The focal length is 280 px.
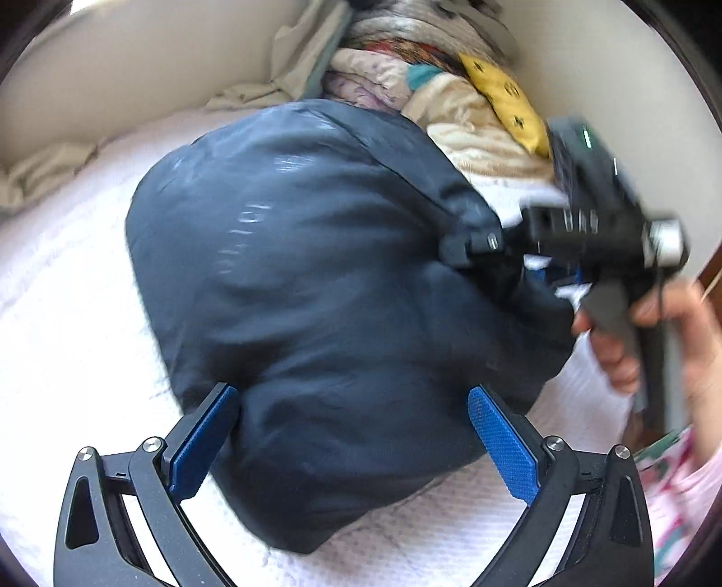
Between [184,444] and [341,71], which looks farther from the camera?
[341,71]

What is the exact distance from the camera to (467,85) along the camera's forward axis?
47.6 centimetres

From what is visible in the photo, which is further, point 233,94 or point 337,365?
point 233,94

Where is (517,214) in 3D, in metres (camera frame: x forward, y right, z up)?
(0.381, 0.272, 0.153)

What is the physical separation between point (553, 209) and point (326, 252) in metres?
0.107

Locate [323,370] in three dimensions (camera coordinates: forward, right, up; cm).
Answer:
(10.6, -1.1, -2.4)

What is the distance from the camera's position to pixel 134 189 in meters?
0.321

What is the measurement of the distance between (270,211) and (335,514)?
14.1 centimetres

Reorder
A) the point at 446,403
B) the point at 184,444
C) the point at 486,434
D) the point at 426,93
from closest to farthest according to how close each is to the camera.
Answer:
the point at 184,444
the point at 486,434
the point at 446,403
the point at 426,93

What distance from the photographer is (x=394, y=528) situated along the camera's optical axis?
5.33 inches

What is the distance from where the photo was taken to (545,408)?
0.634 ft

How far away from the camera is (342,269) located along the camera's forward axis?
0.118 metres

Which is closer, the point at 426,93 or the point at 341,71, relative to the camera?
the point at 426,93

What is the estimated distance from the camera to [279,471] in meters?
0.093

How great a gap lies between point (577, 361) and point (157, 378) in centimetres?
40.7

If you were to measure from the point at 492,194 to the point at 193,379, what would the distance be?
490 mm

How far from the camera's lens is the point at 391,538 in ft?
0.431

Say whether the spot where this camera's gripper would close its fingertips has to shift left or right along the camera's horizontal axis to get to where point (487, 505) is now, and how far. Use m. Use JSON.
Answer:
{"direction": "right", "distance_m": 0.097}

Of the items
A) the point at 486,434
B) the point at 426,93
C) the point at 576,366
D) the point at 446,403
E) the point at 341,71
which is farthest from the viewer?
the point at 341,71

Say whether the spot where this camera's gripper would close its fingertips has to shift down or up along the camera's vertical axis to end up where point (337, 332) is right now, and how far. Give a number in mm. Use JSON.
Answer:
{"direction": "up", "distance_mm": 25}

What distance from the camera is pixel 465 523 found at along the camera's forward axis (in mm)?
137

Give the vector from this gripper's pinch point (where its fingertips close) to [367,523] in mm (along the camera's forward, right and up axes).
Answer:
(6, 9, -102)

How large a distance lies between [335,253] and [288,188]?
0.046 meters

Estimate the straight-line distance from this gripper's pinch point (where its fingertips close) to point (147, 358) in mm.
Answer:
182

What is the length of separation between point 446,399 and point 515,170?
58.2 centimetres

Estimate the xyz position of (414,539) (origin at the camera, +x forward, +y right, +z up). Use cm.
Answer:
(13.1, 4.0, -15.1)

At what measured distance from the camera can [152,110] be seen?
0.511 metres
